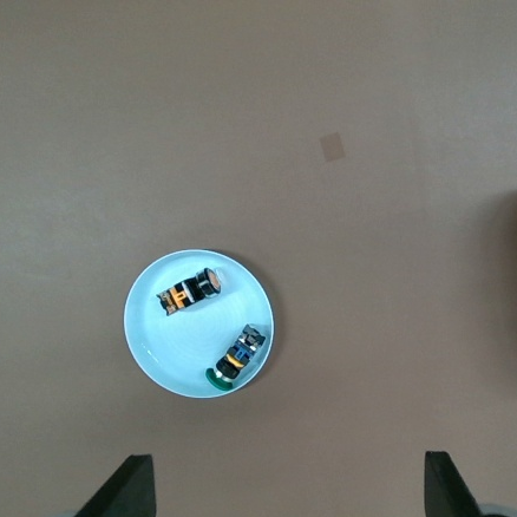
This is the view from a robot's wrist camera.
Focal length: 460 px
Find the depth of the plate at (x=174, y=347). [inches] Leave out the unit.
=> 22.9
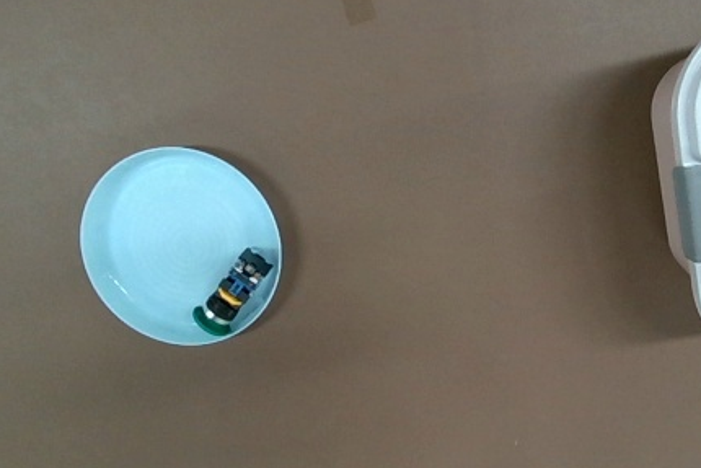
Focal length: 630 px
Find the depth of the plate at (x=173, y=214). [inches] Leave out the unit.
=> 22.9
